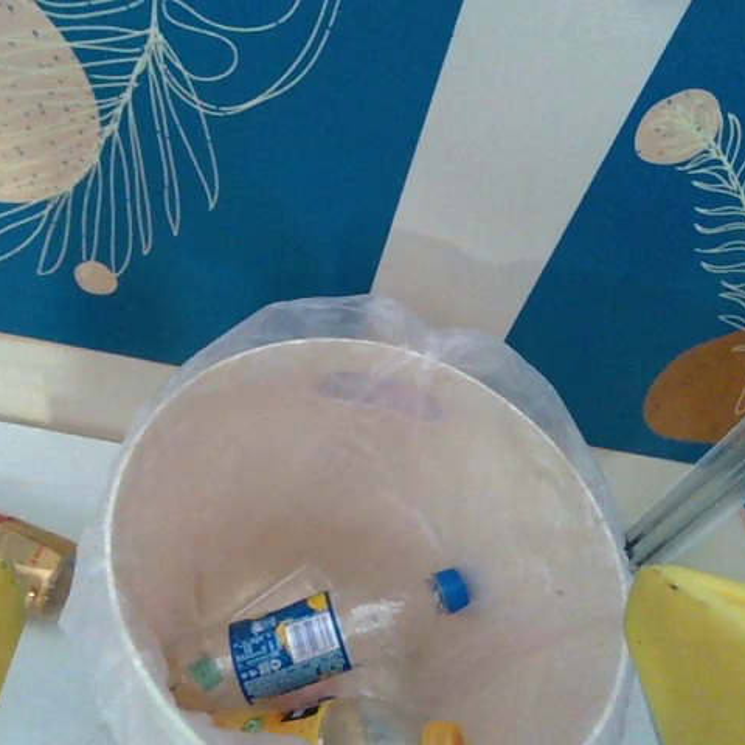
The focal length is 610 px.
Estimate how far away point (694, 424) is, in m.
0.579
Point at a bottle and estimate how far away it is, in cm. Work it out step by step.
Position in the image: (250, 660)
Edge pixels: (306, 598), (330, 675)
Apparent size = √((330 − 306)² + (675 − 598)²) = 81 px
Physical size ≈ 5.3 cm
Depth = focal length × physical size ÷ apparent size = 610 × 5.3 ÷ 81 = 39.9 cm
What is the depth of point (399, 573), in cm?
48.5
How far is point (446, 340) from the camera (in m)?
0.395
